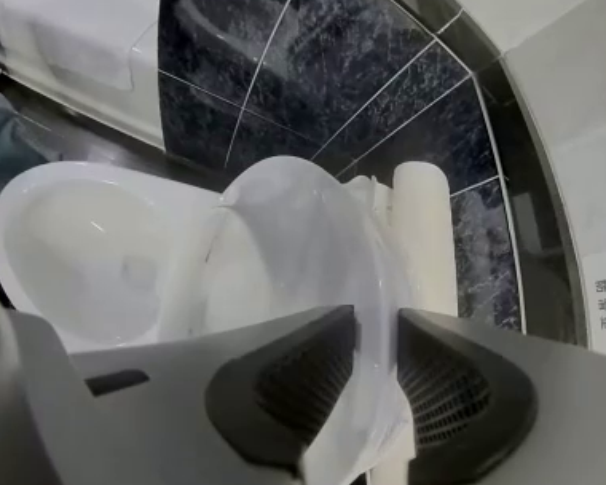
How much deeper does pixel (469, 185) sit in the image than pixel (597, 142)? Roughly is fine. around 7 inches
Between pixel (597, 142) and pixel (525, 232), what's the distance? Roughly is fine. around 5 inches
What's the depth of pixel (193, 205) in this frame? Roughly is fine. around 20 inches
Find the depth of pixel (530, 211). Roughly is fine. around 8 inches
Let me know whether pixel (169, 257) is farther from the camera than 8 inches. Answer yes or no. yes
